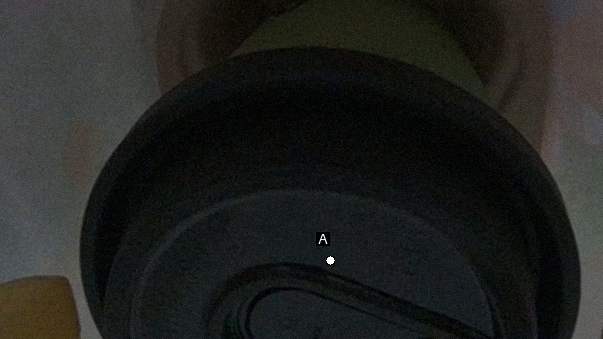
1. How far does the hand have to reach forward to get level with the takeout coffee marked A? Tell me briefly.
Around 1.1 centimeters to go.
